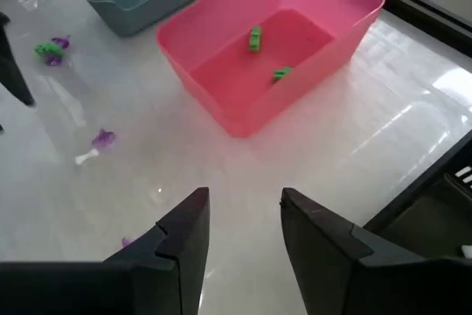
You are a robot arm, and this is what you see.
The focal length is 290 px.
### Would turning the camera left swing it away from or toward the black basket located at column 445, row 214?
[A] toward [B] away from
B

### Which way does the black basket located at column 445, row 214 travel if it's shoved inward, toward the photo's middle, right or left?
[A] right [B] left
B

